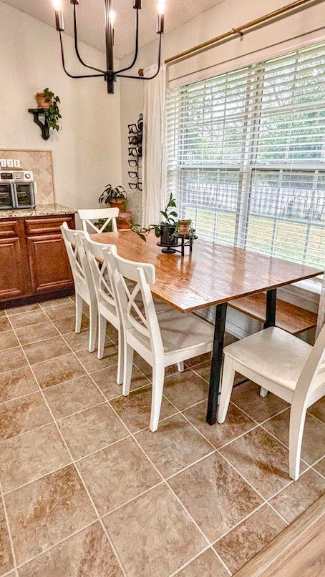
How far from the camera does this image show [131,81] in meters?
3.49

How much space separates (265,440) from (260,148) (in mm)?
1912

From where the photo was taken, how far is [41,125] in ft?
10.9

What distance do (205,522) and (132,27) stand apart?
12.5 feet

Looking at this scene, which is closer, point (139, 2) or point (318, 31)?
point (139, 2)

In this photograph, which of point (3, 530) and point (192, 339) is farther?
point (192, 339)

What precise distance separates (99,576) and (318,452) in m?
1.12

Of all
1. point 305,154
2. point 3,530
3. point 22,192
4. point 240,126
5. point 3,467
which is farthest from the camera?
point 22,192

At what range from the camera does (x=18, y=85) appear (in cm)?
314

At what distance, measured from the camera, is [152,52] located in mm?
3110

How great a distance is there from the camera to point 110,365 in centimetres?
235

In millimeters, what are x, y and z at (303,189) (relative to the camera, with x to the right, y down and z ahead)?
(932, -667, 2121)

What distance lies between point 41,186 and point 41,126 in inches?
24.4

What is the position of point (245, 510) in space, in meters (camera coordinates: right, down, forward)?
(0.34, 0.91, 1.43)

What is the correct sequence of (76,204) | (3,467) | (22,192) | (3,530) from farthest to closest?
(76,204) > (22,192) > (3,467) > (3,530)

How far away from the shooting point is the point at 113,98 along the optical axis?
3.77 m

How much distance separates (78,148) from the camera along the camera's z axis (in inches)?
144

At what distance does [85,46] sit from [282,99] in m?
2.55

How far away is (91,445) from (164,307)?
0.93 m

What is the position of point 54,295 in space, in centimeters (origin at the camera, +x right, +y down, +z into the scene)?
(-114, 6, 346)

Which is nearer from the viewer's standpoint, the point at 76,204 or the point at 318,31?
the point at 318,31

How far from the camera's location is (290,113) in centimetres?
206

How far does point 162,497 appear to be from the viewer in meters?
1.47
